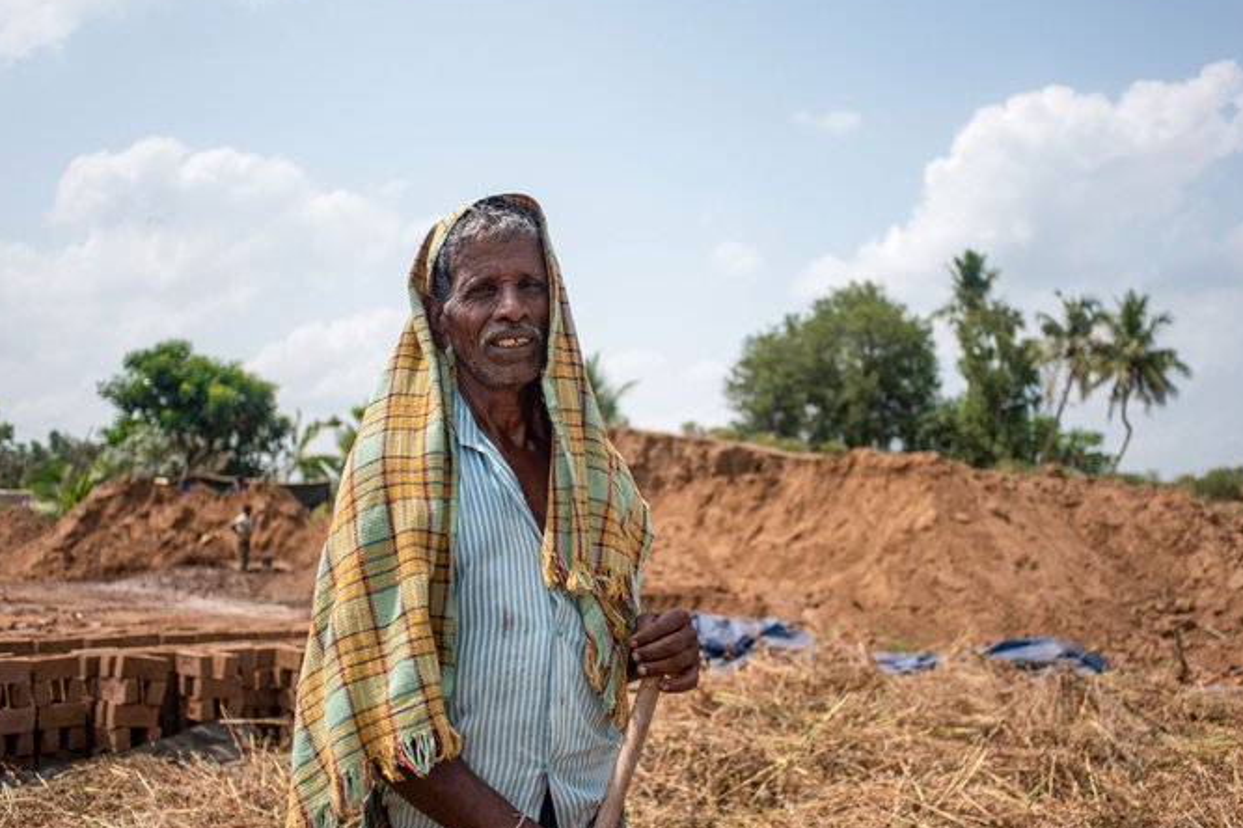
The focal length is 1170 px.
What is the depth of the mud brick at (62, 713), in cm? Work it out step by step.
Edge pixels: (36, 717), (87, 713)
Real size ~ 22.7 cm
Apparent size = sqrt((87 - 36)**2 + (717 - 713)**2) = 51 px
Distance = focal length * real size / apparent size = 1170 * 22.7 / 51 = 520.8 cm
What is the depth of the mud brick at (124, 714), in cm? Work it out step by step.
Edge pixels: (96, 716), (159, 716)
Real size ~ 28.8 cm
Apparent size = 159 - 96 = 63 px
Distance = focal length * real size / apparent size = 1170 * 28.8 / 63 = 534.9 cm
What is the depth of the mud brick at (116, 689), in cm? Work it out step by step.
Edge pixels: (98, 691), (140, 691)
Real size ~ 19.3 cm
Apparent size = 140 - 98 = 42 px
Distance = focal length * real size / apparent size = 1170 * 19.3 / 42 = 537.6 cm
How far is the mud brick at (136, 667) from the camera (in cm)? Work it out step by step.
Edge pixels: (100, 662), (173, 668)
Real size ~ 33.4 cm
Apparent size = sqrt((173 - 100)**2 + (668 - 662)**2) = 73 px
Distance = focal length * real size / apparent size = 1170 * 33.4 / 73 = 535.3 cm
